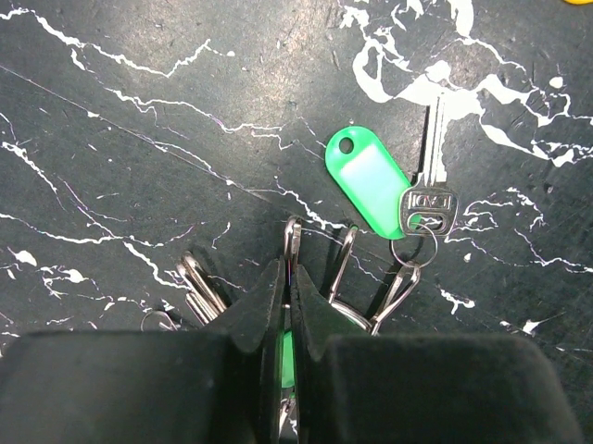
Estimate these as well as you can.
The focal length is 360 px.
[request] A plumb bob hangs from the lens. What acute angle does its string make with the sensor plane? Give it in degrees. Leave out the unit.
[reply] 77
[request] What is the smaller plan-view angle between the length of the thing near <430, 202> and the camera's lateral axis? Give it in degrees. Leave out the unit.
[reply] 86
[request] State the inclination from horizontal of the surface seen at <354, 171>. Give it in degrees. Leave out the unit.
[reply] 3
